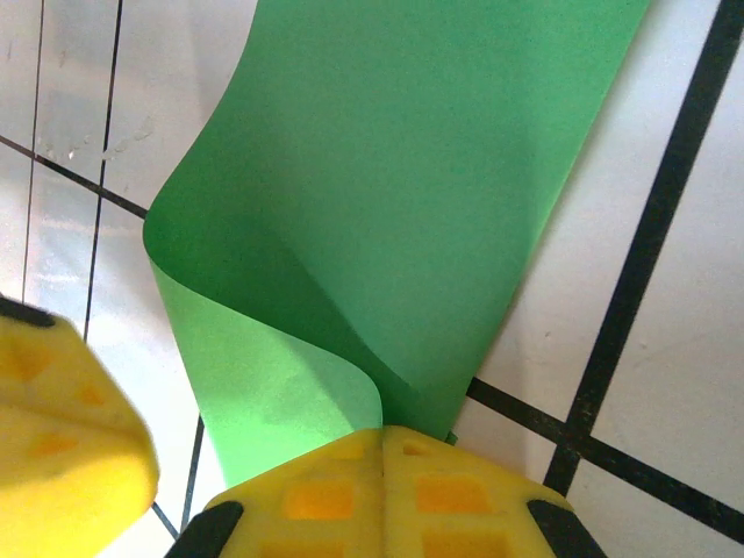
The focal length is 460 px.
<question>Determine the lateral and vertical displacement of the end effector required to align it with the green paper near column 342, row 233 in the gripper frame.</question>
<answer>Left by 9 mm, up by 37 mm</answer>
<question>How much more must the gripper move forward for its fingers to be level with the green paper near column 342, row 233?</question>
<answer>Approximately 27 mm</answer>
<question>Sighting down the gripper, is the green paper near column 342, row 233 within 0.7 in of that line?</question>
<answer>No</answer>
